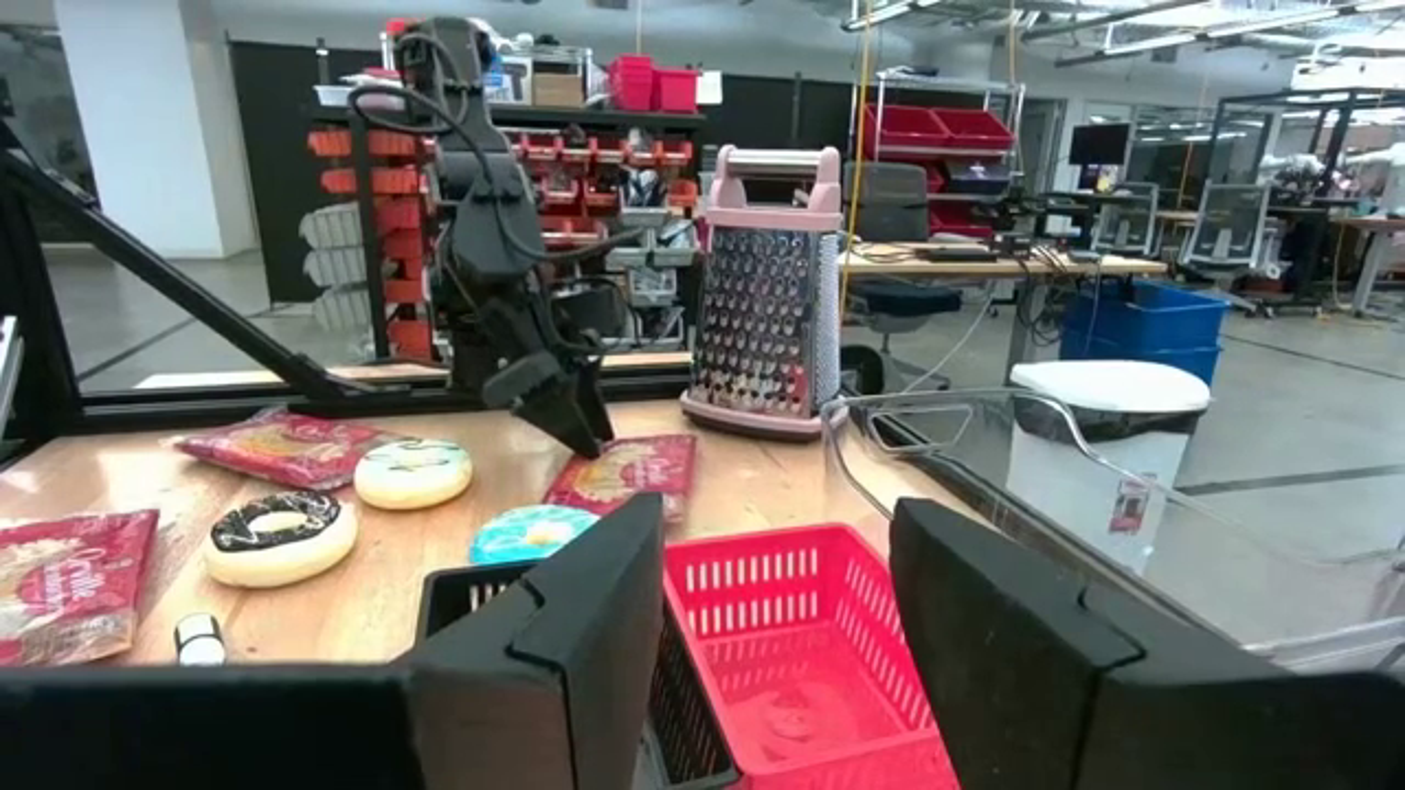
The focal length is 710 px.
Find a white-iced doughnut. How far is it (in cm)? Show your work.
Location: (418, 470)
Edge pixels: (354, 474), (470, 474)
Span in the image = 470 - 354 = 116 px
True span ≈ 8.1 cm
Distance = focal length * true span / span in the image = 710 * 8.1 / 116 = 49.6 cm
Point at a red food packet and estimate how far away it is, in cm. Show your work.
Location: (642, 464)
Edge pixels: (567, 464), (689, 480)
Span in the image = sqrt((689 - 567)^2 + (480 - 464)^2) = 123 px
True span ≈ 10.3 cm
Distance = focal length * true span / span in the image = 710 * 10.3 / 123 = 59.5 cm
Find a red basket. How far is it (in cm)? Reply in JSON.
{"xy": [782, 602], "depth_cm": 38.5}
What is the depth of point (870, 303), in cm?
321.0
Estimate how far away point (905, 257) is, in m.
2.713
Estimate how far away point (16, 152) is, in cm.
54.8
